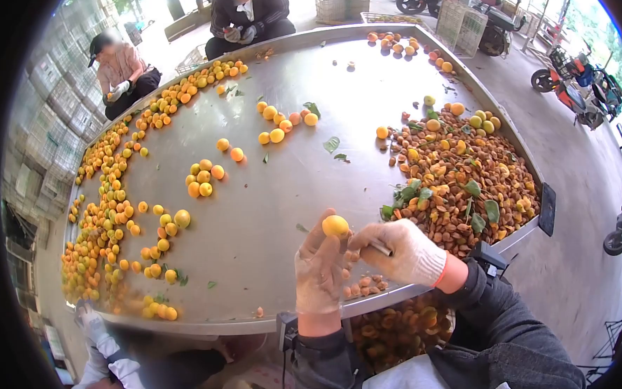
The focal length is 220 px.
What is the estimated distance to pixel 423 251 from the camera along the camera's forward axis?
23.1 cm

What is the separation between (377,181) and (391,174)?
0.044 meters

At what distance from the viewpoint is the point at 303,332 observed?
27.2 centimetres

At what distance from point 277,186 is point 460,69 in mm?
878

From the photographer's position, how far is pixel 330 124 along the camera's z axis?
1.975 feet

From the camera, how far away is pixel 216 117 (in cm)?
69.6

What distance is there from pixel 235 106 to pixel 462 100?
846 millimetres

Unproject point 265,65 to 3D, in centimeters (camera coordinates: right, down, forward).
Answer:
(-21.0, -55.8, 80.3)

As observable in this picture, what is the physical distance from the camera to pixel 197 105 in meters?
0.755

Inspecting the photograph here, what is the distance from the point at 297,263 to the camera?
0.969ft

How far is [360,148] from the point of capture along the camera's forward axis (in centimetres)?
55.7

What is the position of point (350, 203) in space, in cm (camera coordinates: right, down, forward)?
(9.3, 2.2, 50.3)

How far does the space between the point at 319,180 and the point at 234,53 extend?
788 millimetres

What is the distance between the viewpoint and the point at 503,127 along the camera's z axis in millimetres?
537

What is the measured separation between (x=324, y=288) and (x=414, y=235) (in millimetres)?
134

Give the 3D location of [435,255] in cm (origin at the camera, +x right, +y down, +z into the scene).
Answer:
(15.6, 7.8, 23.2)

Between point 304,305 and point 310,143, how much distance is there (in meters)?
0.439

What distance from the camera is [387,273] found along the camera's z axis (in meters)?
0.250
